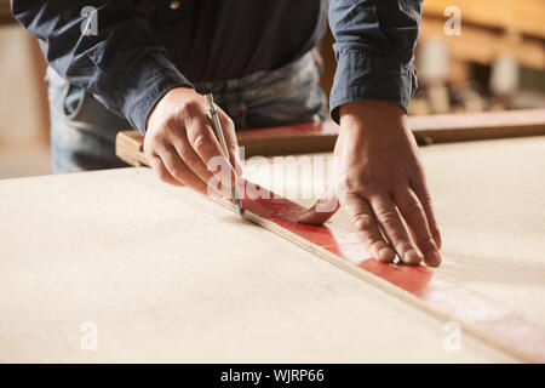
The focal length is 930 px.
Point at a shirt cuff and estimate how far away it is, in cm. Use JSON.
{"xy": [371, 80], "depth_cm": 97.4}
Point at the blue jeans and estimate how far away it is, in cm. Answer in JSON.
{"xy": [234, 96], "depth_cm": 136.7}
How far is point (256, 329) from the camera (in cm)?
76.0
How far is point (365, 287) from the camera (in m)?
0.83
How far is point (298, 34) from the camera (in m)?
1.38
